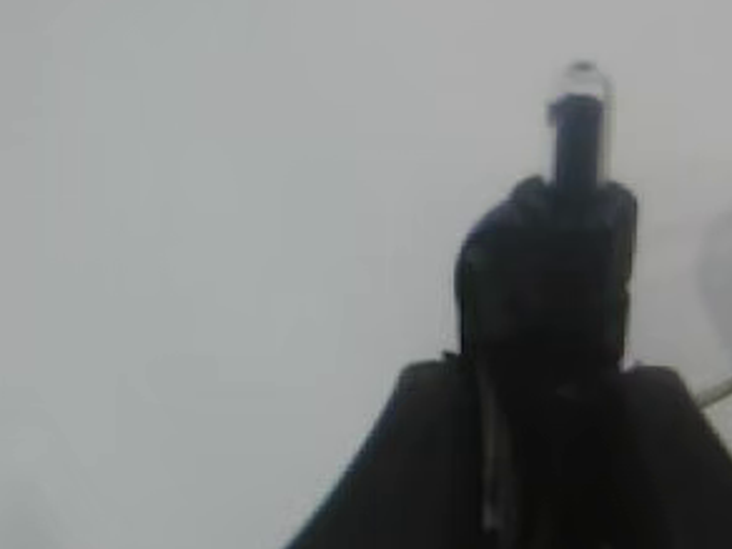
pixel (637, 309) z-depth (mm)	364
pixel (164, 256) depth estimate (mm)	393
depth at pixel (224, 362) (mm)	365
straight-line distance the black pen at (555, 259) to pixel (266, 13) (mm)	381
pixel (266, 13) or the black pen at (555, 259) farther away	pixel (266, 13)
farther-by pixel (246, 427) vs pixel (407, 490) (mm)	254
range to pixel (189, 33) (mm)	463
